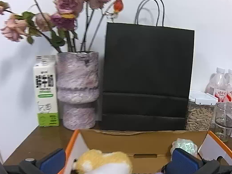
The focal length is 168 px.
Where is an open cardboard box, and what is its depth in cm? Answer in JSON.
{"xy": [143, 141], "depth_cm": 38.7}
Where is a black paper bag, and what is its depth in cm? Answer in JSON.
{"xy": [146, 77], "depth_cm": 45.9}
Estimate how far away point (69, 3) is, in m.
0.30
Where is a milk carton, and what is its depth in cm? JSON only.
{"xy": [46, 93], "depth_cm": 49.4}
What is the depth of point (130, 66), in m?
0.45
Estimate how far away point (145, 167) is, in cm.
35.9
